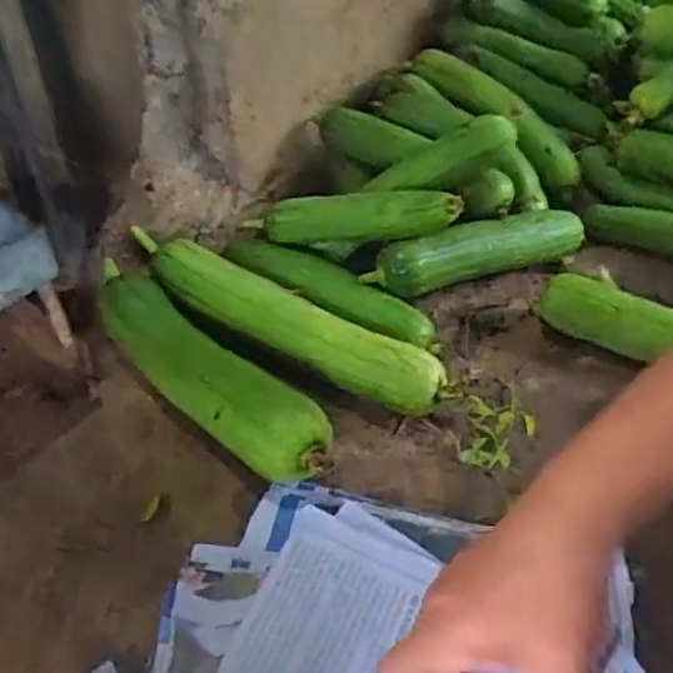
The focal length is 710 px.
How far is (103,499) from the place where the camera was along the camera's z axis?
594 millimetres

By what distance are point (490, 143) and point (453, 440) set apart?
29.8 centimetres

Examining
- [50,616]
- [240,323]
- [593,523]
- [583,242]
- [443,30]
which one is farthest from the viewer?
[443,30]

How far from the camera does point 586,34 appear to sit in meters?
0.991

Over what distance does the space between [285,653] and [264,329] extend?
29.2 cm

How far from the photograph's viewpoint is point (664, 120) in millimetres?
822

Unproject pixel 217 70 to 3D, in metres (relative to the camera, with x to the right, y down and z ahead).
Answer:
(-0.127, -0.282, 0.752)

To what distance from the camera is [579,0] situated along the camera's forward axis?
3.450 ft

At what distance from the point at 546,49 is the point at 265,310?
2.073ft

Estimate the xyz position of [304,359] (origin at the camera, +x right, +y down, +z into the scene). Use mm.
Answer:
(-30, 22, 658)

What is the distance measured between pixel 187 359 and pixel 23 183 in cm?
24.3

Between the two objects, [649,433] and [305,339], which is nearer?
[649,433]

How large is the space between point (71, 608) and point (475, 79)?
0.810 m

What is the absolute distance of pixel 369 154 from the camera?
32.17 inches

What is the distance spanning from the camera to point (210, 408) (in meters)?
0.596

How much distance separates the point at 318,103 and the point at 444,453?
511 mm

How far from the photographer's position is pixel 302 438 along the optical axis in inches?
22.01

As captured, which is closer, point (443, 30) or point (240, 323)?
point (240, 323)

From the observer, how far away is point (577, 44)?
100.5 centimetres

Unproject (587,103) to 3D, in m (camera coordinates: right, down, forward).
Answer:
(0.335, -0.311, 0.945)

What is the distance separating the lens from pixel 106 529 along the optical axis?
58.0cm

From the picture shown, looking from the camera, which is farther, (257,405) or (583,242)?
(583,242)

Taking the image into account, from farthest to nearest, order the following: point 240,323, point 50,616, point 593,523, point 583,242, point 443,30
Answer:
point 443,30 > point 583,242 > point 240,323 > point 50,616 > point 593,523
